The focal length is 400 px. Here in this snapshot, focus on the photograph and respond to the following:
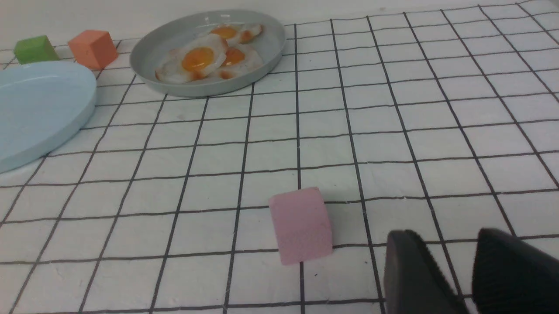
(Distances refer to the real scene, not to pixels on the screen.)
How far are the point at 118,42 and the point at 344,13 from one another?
315mm

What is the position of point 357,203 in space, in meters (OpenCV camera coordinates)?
(0.053, 0.030, 0.297)

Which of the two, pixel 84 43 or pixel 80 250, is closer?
pixel 80 250

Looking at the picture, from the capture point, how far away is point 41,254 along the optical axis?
11.57 inches

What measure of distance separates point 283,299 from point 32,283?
177mm

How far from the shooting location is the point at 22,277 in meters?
0.28

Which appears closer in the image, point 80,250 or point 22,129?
point 80,250

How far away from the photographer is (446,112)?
0.36m

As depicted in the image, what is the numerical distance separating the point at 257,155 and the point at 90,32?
1.018 ft

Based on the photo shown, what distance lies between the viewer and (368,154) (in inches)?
13.19

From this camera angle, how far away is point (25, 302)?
10.44 inches

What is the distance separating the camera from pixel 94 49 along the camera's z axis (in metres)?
0.48

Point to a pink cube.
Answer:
[300, 224]

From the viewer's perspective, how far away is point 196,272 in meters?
0.27

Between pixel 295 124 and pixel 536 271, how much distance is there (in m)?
0.30

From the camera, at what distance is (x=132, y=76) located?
18.88 inches

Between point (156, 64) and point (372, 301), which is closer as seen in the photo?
point (372, 301)

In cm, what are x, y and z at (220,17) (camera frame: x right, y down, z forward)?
(-9.2, -20.0, 53.9)
